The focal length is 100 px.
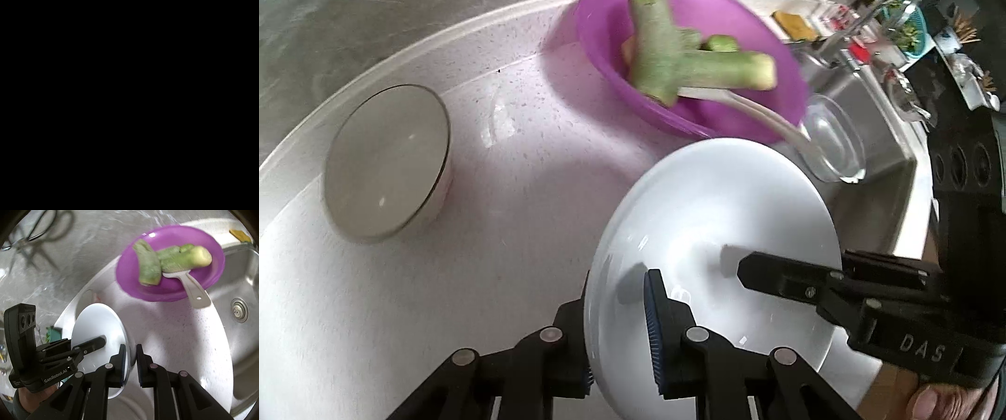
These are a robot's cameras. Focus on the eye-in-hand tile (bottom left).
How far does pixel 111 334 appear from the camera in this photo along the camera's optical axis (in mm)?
166

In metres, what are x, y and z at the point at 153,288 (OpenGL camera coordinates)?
(0.048, 0.067, -0.186)

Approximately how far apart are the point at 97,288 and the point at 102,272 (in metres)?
0.07

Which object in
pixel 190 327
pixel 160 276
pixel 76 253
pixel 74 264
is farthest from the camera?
pixel 74 264

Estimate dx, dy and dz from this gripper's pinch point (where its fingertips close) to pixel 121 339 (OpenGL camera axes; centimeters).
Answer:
(-1.3, 0.9, -2.7)

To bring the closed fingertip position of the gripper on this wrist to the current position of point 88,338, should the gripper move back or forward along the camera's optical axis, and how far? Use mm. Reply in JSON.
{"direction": "forward", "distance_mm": 38}

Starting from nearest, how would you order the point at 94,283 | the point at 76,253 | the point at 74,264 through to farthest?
the point at 76,253
the point at 74,264
the point at 94,283

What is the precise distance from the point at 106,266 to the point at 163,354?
0.965 ft

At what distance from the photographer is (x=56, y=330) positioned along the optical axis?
1.656 feet

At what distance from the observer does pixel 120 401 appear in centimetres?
19.0

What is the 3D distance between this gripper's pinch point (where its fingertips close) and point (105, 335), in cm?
6.2

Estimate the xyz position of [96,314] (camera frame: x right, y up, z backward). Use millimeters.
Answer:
(-50, 11, -144)

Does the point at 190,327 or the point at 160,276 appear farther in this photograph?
the point at 160,276

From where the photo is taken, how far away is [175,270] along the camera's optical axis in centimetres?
15.2

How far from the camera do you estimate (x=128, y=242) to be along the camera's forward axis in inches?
8.35

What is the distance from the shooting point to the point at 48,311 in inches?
15.57

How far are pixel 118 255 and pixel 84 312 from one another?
0.22 metres

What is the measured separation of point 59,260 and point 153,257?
0.27 m

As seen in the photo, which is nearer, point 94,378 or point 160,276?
point 94,378

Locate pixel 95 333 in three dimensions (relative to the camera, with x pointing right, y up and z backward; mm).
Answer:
(-61, -20, -169)

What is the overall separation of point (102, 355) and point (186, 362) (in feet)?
0.50

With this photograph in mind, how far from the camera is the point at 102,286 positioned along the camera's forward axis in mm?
341

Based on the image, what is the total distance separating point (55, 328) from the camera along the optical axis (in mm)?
522

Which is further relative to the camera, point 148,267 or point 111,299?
point 111,299

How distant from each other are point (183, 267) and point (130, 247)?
0.478 feet

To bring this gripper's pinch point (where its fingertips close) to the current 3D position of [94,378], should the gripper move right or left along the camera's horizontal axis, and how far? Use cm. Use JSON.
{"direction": "left", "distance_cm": 2.7}

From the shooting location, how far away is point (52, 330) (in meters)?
0.46
